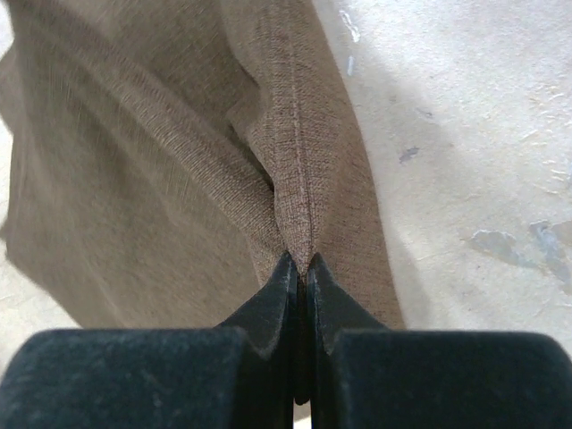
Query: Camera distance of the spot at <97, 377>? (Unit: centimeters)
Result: 3.2 cm from the camera.
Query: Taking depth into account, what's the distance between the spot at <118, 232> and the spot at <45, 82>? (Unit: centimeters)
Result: Around 8.6 cm, point to point.
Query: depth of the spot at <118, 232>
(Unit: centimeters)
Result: About 22.2 cm from the camera.
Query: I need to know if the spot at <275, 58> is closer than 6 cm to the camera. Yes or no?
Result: No.
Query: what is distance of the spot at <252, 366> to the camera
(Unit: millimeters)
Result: It's about 43 mm away.
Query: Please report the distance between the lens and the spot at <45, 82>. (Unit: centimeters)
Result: The camera is 20.8 cm from the spot at <45, 82>.
